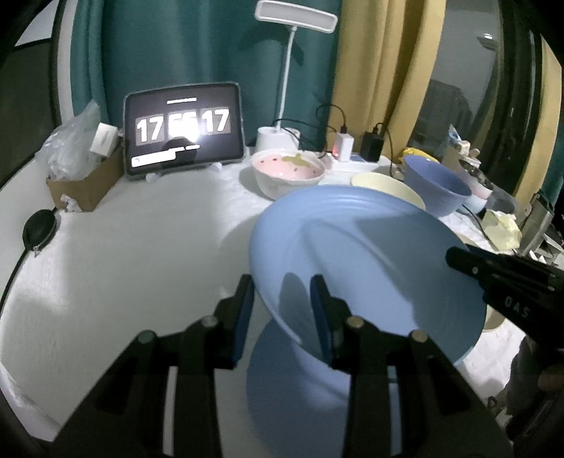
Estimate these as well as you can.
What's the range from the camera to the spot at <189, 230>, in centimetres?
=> 26.1 cm.
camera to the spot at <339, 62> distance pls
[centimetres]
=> 36.0 cm.
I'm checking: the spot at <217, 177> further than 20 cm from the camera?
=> Yes.
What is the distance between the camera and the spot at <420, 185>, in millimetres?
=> 311 mm.
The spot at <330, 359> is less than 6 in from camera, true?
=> Yes.
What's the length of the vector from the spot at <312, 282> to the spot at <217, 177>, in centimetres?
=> 31.9 cm.
